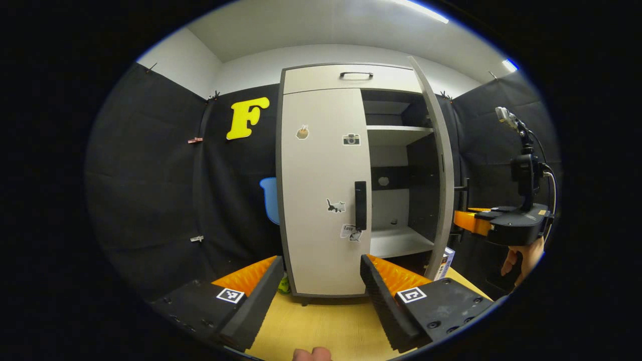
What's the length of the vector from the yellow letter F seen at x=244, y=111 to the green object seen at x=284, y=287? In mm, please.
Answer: 1170
